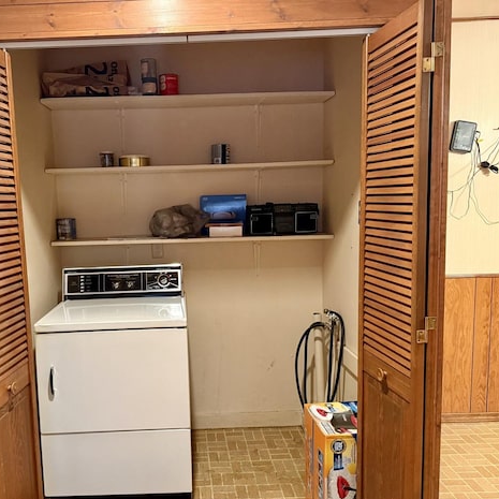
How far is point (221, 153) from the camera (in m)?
3.09
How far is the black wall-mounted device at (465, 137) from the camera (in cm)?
305.3
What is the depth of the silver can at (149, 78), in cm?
300.0
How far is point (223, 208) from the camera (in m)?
3.19
